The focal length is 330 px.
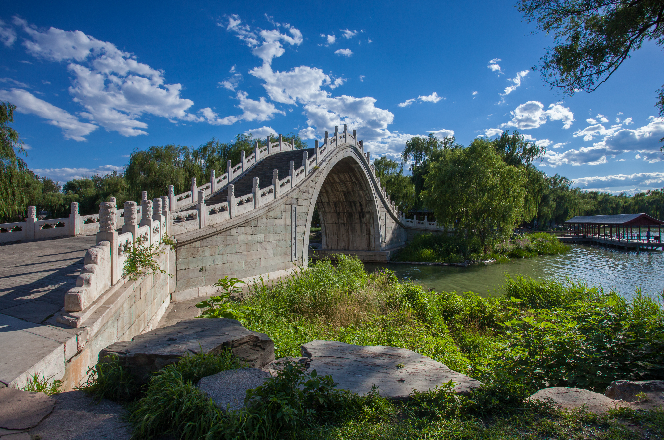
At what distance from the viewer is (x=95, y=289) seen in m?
3.46

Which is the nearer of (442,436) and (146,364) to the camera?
(442,436)

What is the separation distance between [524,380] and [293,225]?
32.9 ft

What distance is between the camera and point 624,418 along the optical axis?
231cm

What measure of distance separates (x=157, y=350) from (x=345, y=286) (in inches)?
252

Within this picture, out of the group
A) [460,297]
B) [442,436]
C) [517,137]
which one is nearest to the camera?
[442,436]

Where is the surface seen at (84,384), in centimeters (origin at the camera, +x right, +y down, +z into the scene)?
(-223, 148, 297)

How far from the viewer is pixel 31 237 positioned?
31.4 feet

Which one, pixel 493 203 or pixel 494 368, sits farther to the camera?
pixel 493 203

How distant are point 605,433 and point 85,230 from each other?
13.1m

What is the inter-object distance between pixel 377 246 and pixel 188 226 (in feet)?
52.3

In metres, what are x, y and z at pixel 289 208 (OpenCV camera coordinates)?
(-1.61, -0.45, 12.59)

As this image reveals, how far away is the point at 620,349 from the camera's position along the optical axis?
366 centimetres

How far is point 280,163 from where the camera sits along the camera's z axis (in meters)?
17.0

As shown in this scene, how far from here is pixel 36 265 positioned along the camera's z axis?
5.70 meters

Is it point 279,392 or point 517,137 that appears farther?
point 517,137

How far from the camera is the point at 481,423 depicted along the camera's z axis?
2404 millimetres

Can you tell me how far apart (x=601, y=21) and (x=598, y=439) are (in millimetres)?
5642

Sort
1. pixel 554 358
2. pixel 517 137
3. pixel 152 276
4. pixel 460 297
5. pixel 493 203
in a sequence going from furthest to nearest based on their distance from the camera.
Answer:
1. pixel 517 137
2. pixel 493 203
3. pixel 460 297
4. pixel 152 276
5. pixel 554 358

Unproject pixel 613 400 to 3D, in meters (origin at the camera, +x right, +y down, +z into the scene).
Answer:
(2.24, 1.44, 2.62)

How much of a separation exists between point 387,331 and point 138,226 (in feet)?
15.7

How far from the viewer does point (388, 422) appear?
7.86 ft

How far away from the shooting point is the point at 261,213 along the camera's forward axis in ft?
35.8
